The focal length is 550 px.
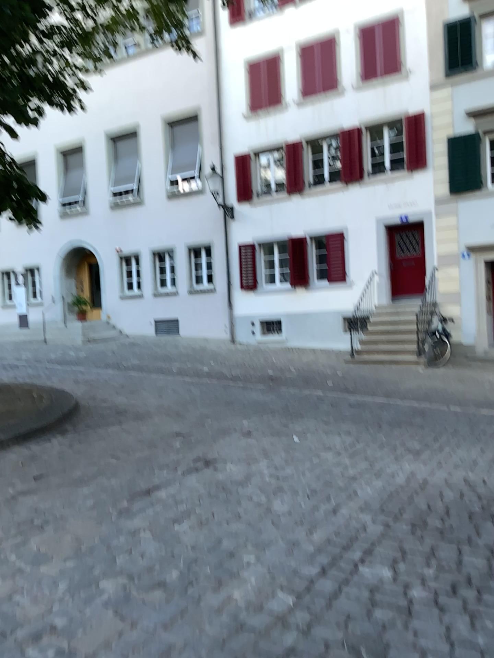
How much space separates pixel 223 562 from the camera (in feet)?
9.36

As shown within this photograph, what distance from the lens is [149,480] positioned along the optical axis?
164 inches

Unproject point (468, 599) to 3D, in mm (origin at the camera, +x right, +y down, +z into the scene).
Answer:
(1027, 1282, 2535)

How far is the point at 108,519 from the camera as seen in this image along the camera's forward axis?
3418 millimetres

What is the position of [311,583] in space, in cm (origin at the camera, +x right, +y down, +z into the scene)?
(32, 127, 266)

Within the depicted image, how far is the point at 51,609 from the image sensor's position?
239 centimetres

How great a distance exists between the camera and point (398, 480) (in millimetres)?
4344

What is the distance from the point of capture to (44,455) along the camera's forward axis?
4.77 m

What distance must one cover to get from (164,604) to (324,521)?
1337 millimetres

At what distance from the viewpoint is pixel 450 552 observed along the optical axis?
3.04 m

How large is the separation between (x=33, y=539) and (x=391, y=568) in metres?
1.97

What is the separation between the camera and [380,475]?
4473 millimetres

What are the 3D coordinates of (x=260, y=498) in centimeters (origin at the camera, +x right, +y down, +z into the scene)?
(10, 125, 386)

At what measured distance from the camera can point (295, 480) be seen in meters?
4.29
